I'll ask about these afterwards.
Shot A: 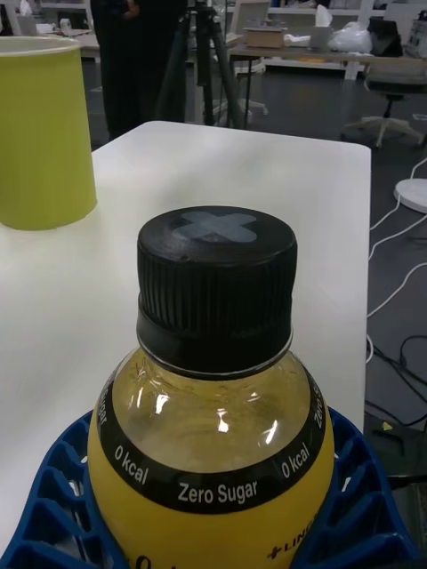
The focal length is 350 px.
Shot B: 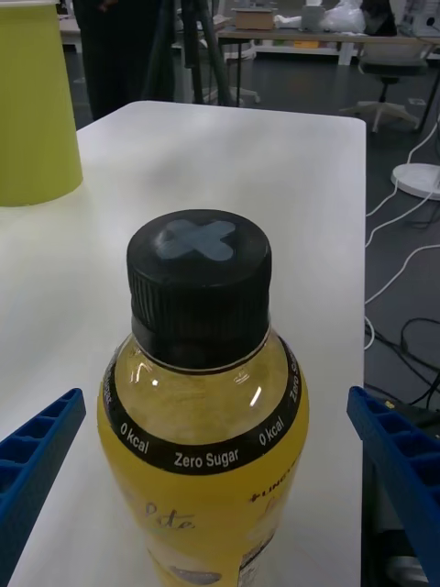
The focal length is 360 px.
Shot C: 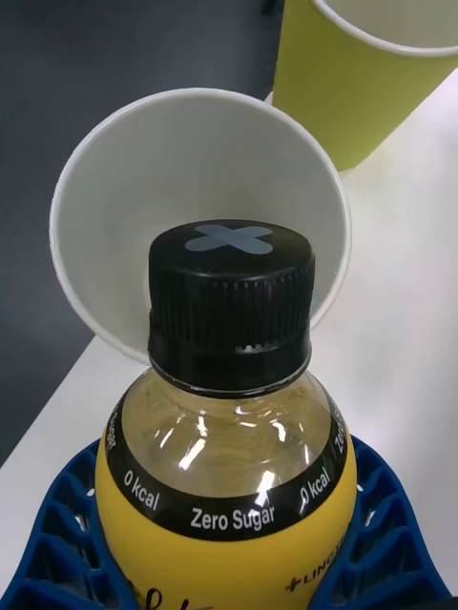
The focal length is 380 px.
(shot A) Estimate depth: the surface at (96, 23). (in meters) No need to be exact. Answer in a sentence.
The estimated depth of the surface at (96, 23) from the camera is 1.67 meters.
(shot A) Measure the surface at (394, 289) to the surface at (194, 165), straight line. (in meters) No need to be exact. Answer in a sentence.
The actual distance between the surface at (394, 289) and the surface at (194, 165) is close to 1.24 meters.
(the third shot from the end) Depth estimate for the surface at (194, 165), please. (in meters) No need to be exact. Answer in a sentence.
From where the picture was taken, the surface at (194, 165) is about 0.74 meters away.
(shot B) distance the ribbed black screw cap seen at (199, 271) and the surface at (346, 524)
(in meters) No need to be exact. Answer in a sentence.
The direct distance between the ribbed black screw cap seen at (199, 271) and the surface at (346, 524) works out to 0.22 meters.
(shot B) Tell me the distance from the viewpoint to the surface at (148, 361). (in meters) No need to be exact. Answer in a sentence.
The camera's distance to the surface at (148, 361) comes out to 0.09 meters.
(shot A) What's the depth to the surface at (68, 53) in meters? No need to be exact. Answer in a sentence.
The estimated depth of the surface at (68, 53) from the camera is 0.43 meters.
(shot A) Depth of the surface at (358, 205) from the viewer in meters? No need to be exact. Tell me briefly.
The depth at the surface at (358, 205) is 0.61 meters.
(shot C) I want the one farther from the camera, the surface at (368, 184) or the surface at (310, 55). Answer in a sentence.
In terms of distance to the camera, between the surface at (368, 184) and the surface at (310, 55) the larger belongs to the surface at (368, 184).
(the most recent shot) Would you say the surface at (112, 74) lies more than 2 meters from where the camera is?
No.
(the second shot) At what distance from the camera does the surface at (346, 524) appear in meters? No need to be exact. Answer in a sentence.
Measured from the camera, the surface at (346, 524) is 0.22 meters away.
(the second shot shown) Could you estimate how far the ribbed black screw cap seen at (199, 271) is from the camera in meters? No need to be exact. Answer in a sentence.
The depth at the ribbed black screw cap seen at (199, 271) is 0.07 meters.
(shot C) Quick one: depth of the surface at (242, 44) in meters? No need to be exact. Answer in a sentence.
Looking through the camera, the surface at (242, 44) is about 1.40 meters away.
